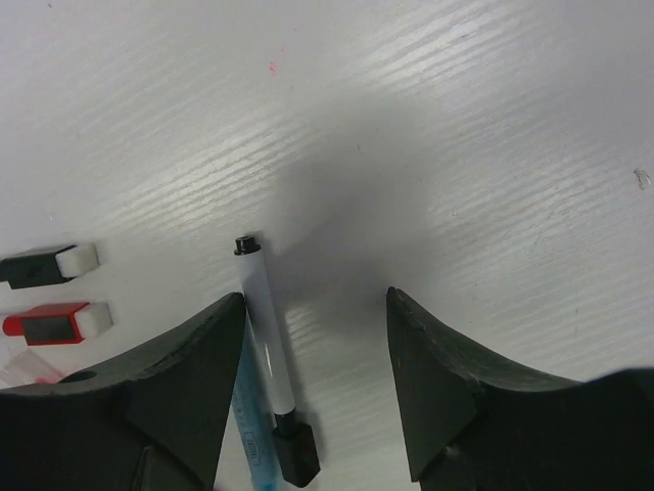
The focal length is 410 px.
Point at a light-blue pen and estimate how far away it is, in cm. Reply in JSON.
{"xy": [248, 401], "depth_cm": 15.9}
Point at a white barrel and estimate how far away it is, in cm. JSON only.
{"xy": [252, 275], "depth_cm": 14.8}
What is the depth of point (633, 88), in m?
0.12
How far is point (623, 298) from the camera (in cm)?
14.3
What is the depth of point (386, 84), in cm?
12.8
